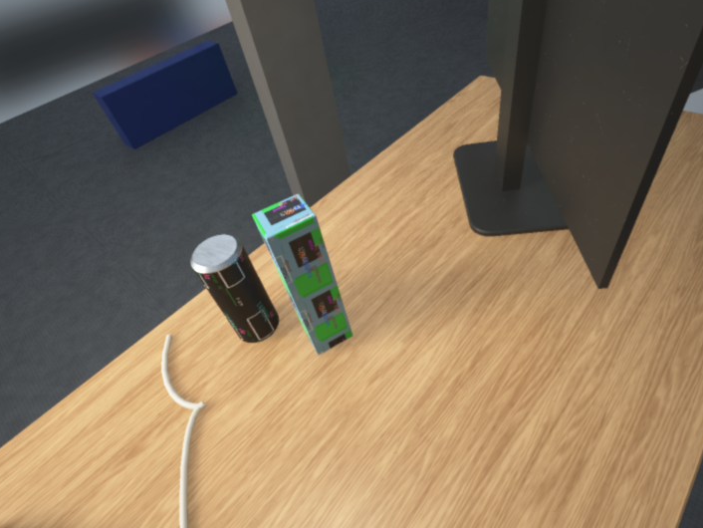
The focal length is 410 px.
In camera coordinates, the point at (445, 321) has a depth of 46.6 centimetres.
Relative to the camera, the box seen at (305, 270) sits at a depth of 37.4 centimetres.
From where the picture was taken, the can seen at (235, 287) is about 41.8 centimetres away.
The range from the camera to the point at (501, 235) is 53.7 centimetres.
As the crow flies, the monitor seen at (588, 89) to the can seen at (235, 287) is 37.1 centimetres.
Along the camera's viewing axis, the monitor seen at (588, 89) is 34.1 centimetres out.
